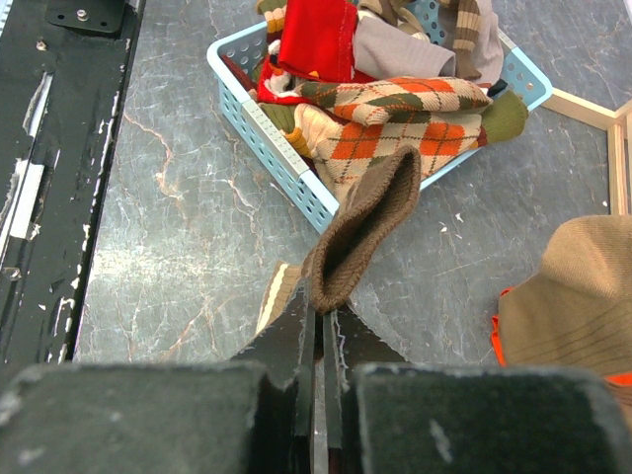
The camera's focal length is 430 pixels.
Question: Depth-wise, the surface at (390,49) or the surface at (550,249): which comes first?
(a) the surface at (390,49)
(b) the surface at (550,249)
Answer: (b) the surface at (550,249)

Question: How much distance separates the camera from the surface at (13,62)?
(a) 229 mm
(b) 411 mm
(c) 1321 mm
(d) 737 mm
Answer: (b) 411 mm

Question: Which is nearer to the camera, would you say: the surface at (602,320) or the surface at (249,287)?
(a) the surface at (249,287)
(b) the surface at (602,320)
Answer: (b) the surface at (602,320)

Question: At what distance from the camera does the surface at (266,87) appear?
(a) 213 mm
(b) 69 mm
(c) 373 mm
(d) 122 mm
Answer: (c) 373 mm

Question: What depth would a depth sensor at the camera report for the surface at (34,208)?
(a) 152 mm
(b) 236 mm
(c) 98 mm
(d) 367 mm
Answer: (d) 367 mm

